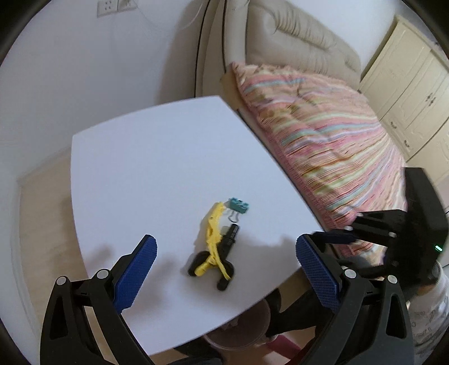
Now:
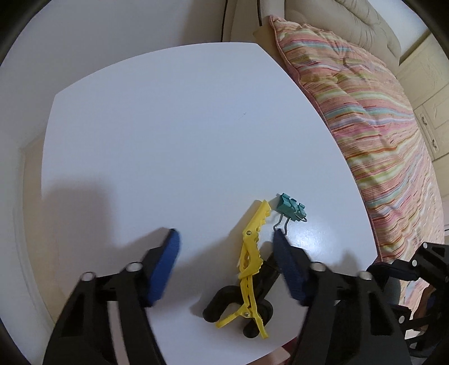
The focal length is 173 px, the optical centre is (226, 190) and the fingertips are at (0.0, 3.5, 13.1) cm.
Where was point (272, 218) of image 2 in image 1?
[226, 212]
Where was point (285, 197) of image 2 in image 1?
[234, 199]
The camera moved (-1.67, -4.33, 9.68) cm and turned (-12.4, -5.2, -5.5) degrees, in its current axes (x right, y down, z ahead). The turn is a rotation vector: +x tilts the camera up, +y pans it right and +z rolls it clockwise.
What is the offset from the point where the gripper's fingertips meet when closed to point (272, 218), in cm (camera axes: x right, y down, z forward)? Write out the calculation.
Same point in image 1: (226, 212)
Lens distortion: small
Without the rotation = (226, 212) rotated by (12.4, 5.2, 5.5) degrees = (241, 175)
Parallax in y = 175 - 218 = -43 px
Pixels from centre = 175 - 190 = -15 px
Depth = (focal length * move down - pixels from centre * move ahead) / parallax = (173 * (-4.33) - (-15) * 9.68) / (-43) = (-749.09 - (-145.2)) / (-43) = -603.89 / (-43) = 14.0 cm
Right of the camera = (x - centre x) * depth / focal length = (272 - 226) * 14.0 / 173 = 3.7 cm
Down from the camera = (y - centre y) * depth / focal length = (218 - 190) * 14.0 / 173 = 2.3 cm
From the fingertips = (right, down, depth) - fingertips = (3.7, 2.3, 14.0) - (0.0, 3.5, 13.1) = (3.7, -1.2, 0.9) cm
Is that point where the fingertips would close? maybe
